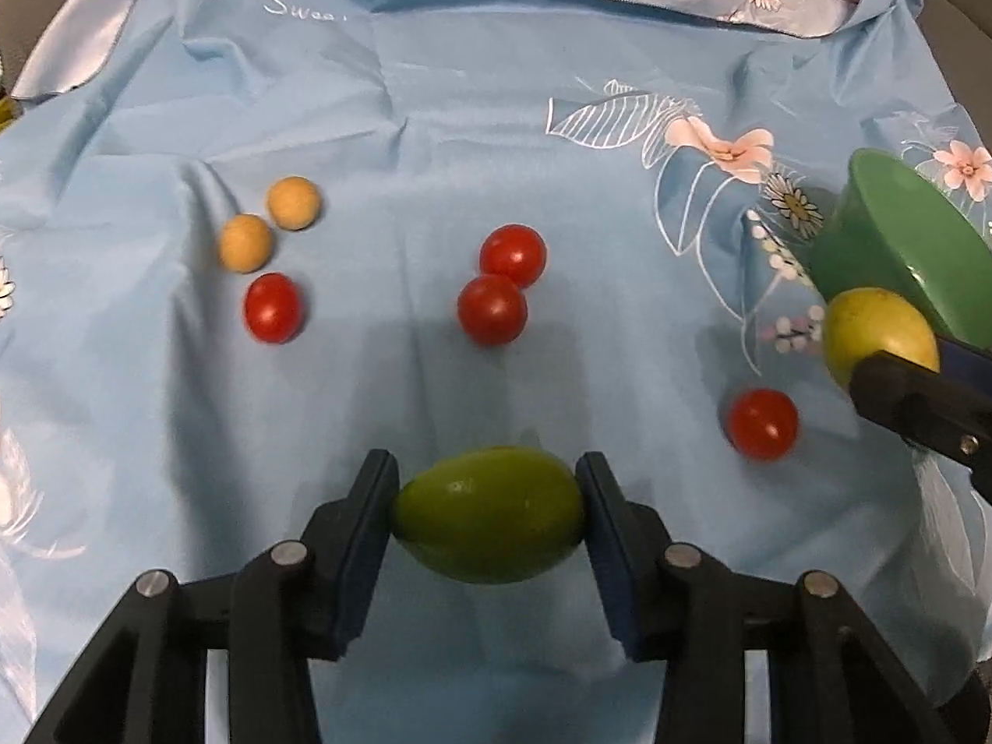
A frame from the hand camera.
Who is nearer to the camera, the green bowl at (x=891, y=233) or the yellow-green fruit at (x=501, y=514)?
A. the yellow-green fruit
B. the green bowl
A

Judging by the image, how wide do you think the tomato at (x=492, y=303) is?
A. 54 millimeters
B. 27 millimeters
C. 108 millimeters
B

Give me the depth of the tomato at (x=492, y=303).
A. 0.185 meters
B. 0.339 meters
A

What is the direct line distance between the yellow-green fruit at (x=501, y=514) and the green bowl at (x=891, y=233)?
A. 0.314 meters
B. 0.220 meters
B

